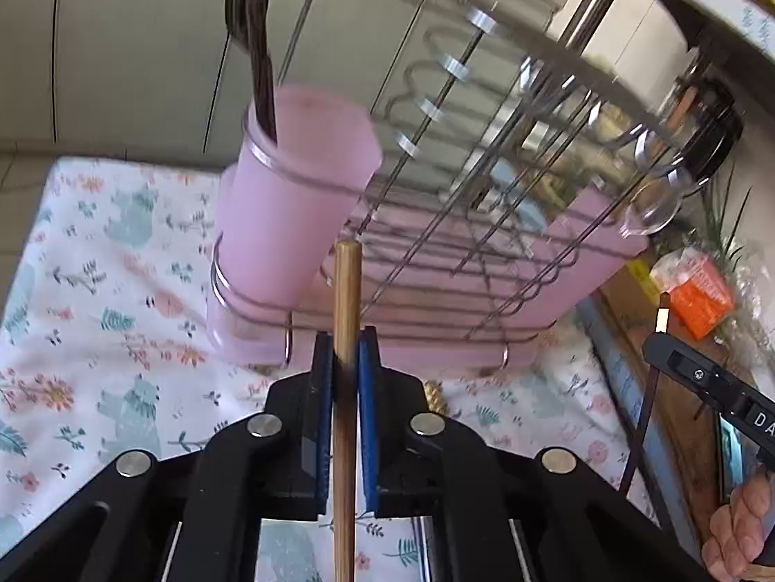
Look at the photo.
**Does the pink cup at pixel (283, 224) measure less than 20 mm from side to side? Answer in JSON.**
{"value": false}

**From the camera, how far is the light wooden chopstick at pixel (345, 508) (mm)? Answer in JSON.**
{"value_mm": 115}

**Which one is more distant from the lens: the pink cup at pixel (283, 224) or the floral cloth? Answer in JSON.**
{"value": "floral cloth"}

